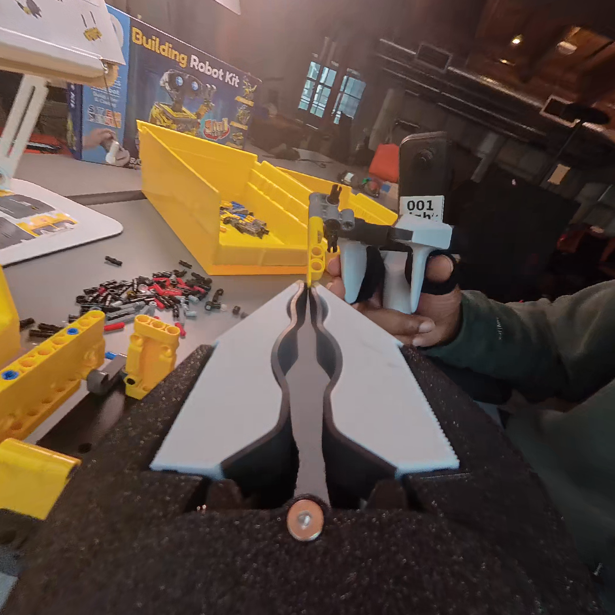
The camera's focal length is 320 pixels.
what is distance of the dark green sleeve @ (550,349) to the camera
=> The camera is 36.5 centimetres from the dark green sleeve @ (550,349).
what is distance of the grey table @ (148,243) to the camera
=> The camera is 40.5 centimetres from the grey table @ (148,243).
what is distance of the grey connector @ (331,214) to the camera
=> The camera is 15.7 centimetres from the grey connector @ (331,214).
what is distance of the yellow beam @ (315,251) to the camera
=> The camera is 15.0 centimetres from the yellow beam @ (315,251).
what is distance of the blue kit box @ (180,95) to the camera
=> The camera is 60.0 centimetres from the blue kit box @ (180,95).
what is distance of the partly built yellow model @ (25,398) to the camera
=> The camera is 13.7 centimetres from the partly built yellow model @ (25,398).
